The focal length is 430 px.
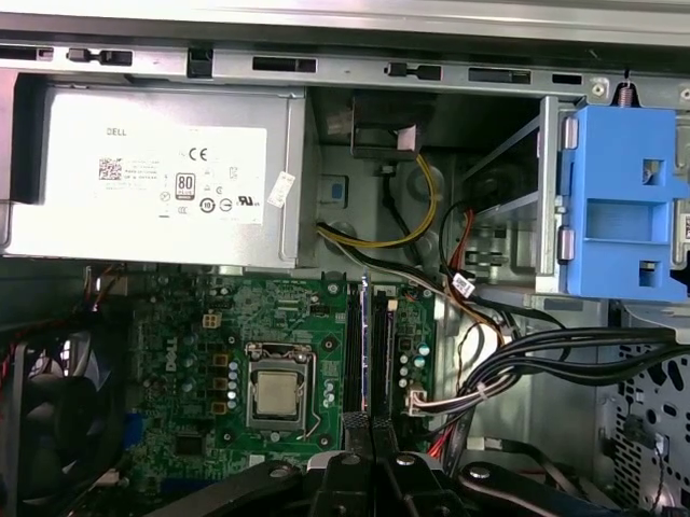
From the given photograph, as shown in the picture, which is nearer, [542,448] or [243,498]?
[243,498]

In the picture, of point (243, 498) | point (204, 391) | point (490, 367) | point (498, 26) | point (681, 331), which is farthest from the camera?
point (204, 391)

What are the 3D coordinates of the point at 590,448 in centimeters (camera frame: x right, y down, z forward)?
(20.3, 15.2, 34.7)

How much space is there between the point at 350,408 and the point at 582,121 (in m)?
0.24

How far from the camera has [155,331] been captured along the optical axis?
1.081 ft

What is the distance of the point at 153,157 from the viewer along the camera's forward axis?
19.0 centimetres

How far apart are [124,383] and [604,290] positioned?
0.926 feet

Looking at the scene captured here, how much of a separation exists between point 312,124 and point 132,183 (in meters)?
0.09

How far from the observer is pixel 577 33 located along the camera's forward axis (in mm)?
173

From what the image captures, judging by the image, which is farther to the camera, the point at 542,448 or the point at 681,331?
the point at 542,448

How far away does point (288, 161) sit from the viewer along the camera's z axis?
190 mm

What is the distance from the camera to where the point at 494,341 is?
13.42 inches

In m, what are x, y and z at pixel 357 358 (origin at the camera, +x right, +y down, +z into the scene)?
(0.011, 0.072, 0.322)

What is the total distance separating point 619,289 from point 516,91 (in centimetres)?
9.4

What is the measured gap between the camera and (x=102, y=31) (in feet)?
0.57

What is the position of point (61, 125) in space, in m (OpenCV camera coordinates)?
(-0.126, -0.062, 0.190)

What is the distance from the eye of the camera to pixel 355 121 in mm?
193

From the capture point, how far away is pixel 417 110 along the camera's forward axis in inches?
7.50

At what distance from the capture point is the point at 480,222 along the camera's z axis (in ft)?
0.98

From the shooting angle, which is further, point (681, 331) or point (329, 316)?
point (329, 316)

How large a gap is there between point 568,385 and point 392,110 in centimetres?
28.1

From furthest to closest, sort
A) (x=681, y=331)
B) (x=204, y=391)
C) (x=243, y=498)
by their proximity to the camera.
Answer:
(x=204, y=391)
(x=681, y=331)
(x=243, y=498)

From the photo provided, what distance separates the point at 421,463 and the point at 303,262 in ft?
0.42
